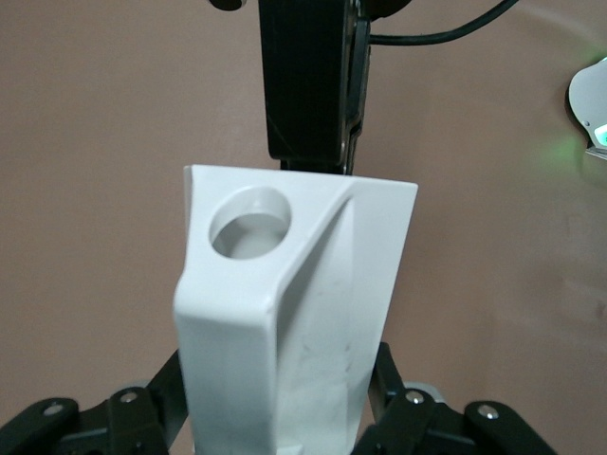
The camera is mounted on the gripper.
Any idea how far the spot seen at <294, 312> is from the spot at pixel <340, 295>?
They're about 2 centimeters apart.

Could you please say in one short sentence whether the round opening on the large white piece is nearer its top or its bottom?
The round opening is nearer the top.

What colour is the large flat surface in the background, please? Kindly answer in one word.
Brown

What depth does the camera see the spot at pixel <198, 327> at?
10 centimeters from the camera.

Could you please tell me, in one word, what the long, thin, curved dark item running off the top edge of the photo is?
Cable

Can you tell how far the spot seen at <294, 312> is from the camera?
About 14 centimeters from the camera.

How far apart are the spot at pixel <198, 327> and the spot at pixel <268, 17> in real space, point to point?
13 centimeters or so.

